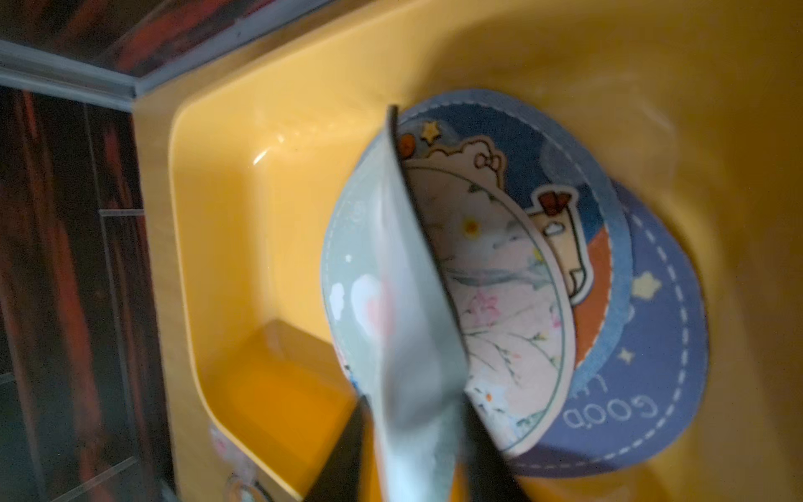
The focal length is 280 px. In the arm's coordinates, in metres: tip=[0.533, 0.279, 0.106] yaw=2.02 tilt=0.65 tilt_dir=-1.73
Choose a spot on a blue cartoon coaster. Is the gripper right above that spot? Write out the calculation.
Blue cartoon coaster: pixel (548, 148)
Where the gripper would land: (474, 334)
Offset right in the image ≈ 0.031 m
Offset up in the image ≈ 0.092 m
Image right, in the arm's axes = (cos(yaw), sin(yaw)) = (cos(2.02), sin(2.02)) = (-0.434, 0.901)
Image up, in the arm's axes = (-sin(yaw), cos(yaw)) = (-0.901, -0.434)
Move = offset right * image right + offset up * image up = 0.031 * (-0.434, 0.901) + 0.092 * (-0.901, -0.434) = (-0.096, -0.012) m
New position = tip + move = (0.533, 0.279) + (-0.096, -0.012) = (0.437, 0.267) m
Distance to move = sqrt((-0.096)^2 + (-0.012)^2) = 0.097 m
Lined up (within 0.02 m)? 0.097 >= 0.02, so no
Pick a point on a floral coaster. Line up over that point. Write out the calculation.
Floral coaster: pixel (499, 305)
Where the gripper would land: (474, 334)
Offset right in the image ≈ 0.013 m
Offset up in the image ≈ 0.017 m
Image right, in the arm's axes = (cos(yaw), sin(yaw)) = (cos(2.02), sin(2.02)) = (-0.434, 0.901)
Image up, in the arm's axes = (-sin(yaw), cos(yaw)) = (-0.901, -0.434)
Move = offset right * image right + offset up * image up = 0.013 * (-0.434, 0.901) + 0.017 * (-0.901, -0.434) = (-0.021, 0.004) m
New position = tip + move = (0.533, 0.279) + (-0.021, 0.004) = (0.512, 0.283) m
Distance to move = sqrt((-0.021)^2 + 0.004^2) = 0.021 m
Lined up before the move (within 0.02 m)? 0.021 >= 0.02, so no
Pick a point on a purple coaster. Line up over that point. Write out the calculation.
Purple coaster: pixel (650, 348)
Where the gripper would land: (474, 334)
Offset right in the image ≈ 0.077 m
Offset up in the image ≈ 0.007 m (measured parallel to the ground, though from here the point appears below the landing spot)
Image right, in the arm's axes = (cos(yaw), sin(yaw)) = (cos(2.02), sin(2.02)) = (-0.434, 0.901)
Image up, in the arm's axes = (-sin(yaw), cos(yaw)) = (-0.901, -0.434)
Move = offset right * image right + offset up * image up = 0.077 * (-0.434, 0.901) + 0.007 * (-0.901, -0.434) = (-0.040, 0.066) m
New position = tip + move = (0.533, 0.279) + (-0.040, 0.066) = (0.493, 0.345) m
Distance to move = sqrt((-0.040)^2 + 0.066^2) = 0.077 m
Lined up before the move (within 0.02 m)? 0.077 >= 0.02, so no
